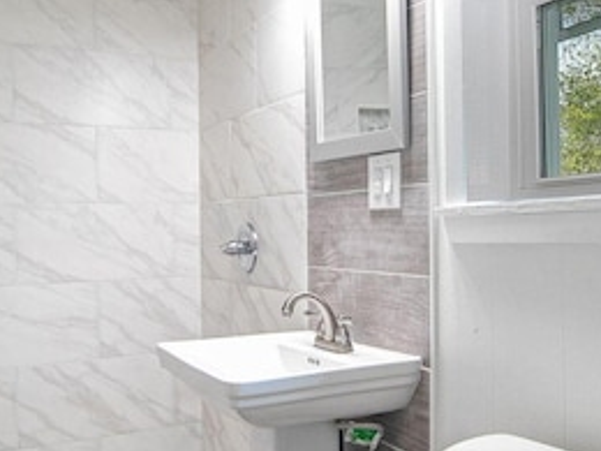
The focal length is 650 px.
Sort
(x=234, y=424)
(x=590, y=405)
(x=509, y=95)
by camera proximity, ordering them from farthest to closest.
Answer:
(x=234, y=424)
(x=509, y=95)
(x=590, y=405)

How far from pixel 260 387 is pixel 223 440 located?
133 centimetres

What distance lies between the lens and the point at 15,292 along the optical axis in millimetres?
2407

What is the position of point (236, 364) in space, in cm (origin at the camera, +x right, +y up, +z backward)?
(-15, -33, -156)

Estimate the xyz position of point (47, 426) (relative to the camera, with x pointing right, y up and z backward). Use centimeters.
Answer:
(-94, -75, -244)

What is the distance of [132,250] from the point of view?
2580mm

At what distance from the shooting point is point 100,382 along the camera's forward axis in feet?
8.28

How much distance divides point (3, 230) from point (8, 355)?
1.50 ft

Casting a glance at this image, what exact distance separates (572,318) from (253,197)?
51.6 inches

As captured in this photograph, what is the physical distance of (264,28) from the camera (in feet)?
6.99

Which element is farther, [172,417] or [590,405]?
[172,417]

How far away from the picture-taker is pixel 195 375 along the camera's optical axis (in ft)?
4.60

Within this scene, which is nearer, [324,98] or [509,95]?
[509,95]

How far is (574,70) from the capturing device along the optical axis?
48.5 inches

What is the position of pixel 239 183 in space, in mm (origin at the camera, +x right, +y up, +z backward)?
(-218, 148, -2325)

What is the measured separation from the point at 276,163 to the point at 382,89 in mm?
589

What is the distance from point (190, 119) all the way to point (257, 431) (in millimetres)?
1536

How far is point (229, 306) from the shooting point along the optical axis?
2.41 m

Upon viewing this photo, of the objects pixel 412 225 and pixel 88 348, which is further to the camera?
pixel 88 348

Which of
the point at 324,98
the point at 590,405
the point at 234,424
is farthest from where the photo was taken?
the point at 234,424

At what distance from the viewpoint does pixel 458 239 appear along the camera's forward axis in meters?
1.29

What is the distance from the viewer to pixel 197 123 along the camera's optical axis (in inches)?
106

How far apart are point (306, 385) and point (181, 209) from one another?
1.50 m
